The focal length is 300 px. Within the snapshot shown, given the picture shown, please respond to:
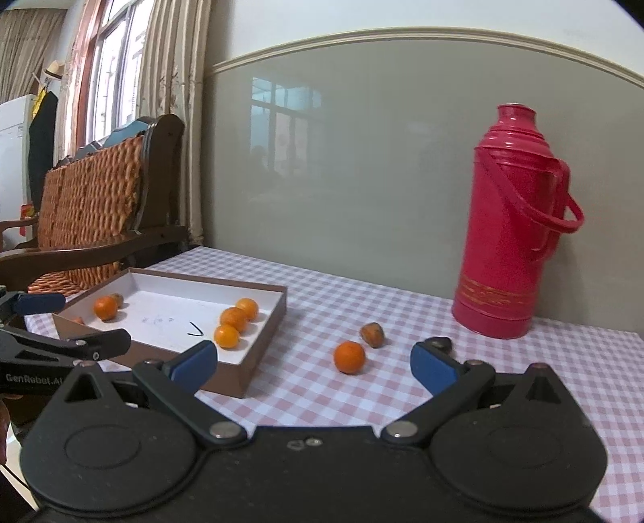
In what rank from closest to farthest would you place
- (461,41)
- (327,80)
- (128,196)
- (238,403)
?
1. (238,403)
2. (461,41)
3. (327,80)
4. (128,196)

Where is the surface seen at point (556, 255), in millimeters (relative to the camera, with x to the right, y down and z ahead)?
(459, -34, 437)

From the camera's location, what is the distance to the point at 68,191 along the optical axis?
3.338 ft

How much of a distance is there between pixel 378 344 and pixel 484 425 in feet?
1.122

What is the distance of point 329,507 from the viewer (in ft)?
0.122

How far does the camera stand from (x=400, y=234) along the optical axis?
0.594 m

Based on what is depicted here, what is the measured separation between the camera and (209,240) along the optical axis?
34.50 inches

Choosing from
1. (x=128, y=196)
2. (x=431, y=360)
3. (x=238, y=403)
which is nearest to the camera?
(x=431, y=360)

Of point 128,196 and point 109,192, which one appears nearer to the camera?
point 128,196

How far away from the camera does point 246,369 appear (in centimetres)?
29.7

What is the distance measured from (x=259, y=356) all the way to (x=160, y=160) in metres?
0.658

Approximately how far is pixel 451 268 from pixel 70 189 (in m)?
1.527

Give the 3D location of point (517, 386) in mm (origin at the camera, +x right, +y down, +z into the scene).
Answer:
(58, 33, 68)

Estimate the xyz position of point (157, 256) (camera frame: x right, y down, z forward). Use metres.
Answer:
(-0.433, -0.046, 0.740)

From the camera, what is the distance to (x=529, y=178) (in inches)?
12.83

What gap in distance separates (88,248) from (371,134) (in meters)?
0.662

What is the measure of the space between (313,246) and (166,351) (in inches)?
18.54

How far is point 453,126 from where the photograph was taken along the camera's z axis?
479mm

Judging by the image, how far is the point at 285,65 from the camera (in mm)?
602

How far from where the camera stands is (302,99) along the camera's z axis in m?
0.612

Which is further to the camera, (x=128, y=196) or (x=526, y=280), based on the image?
(x=128, y=196)

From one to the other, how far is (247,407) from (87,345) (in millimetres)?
184

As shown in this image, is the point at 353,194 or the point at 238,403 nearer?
the point at 238,403
